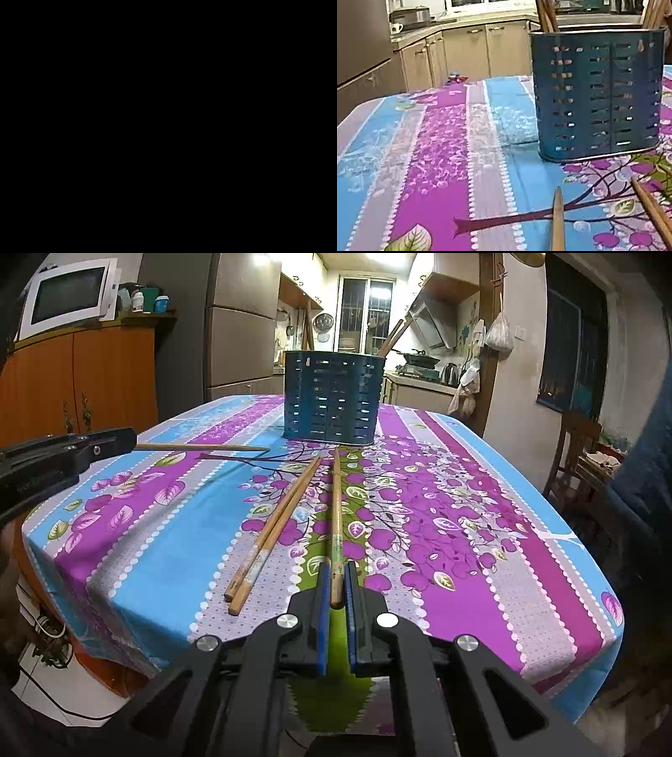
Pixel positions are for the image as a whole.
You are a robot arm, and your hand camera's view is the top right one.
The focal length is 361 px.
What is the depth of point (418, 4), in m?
3.127
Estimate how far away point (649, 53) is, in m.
0.363
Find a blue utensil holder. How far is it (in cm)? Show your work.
Location: (596, 93)
Opposite edges: (535, 98), (661, 89)
Apparent size = sqrt((661 - 535)**2 + (98 - 89)**2) = 126 px
True size ~ 14.2 cm
Distance = focal length * true size / apparent size = 361 * 14.2 / 126 = 40.7 cm
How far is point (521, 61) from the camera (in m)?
3.185
